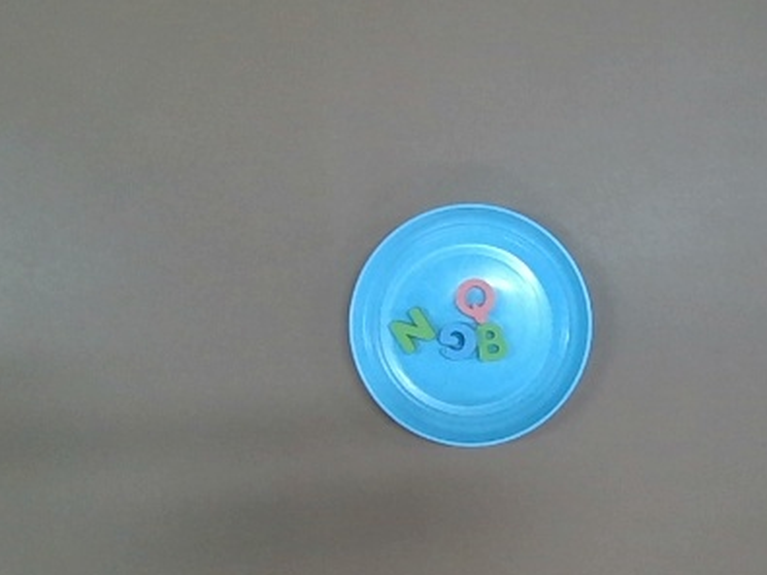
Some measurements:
Prompt: Can you tell whether the blue plate is broader than 15 centimetres?
A) Yes
B) No
Response: A)

